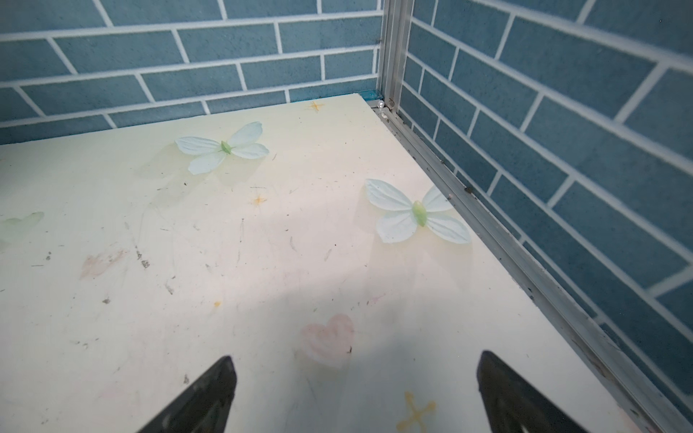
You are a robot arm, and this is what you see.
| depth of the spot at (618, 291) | 20.4cm. |
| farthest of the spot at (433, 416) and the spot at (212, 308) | The spot at (212, 308). |
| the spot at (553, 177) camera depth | 23.4cm. |
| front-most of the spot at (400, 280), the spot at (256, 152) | The spot at (400, 280). |
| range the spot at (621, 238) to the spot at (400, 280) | 18.0cm. |
